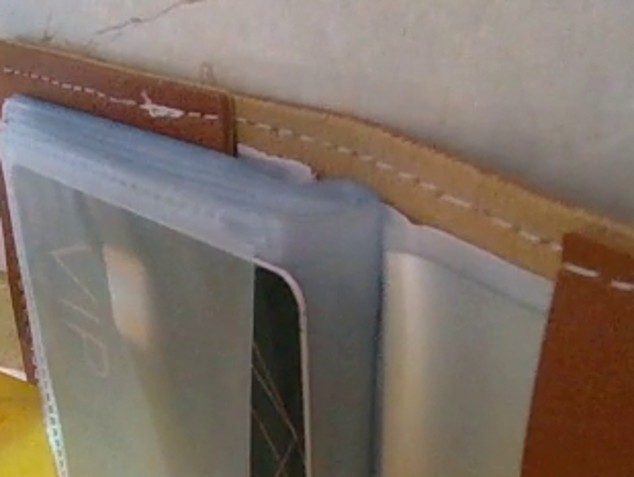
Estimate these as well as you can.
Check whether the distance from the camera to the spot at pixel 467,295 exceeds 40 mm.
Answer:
yes
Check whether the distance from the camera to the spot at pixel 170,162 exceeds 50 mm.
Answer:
yes
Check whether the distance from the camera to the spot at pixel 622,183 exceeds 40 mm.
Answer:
yes
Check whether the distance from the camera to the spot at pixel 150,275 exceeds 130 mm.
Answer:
no
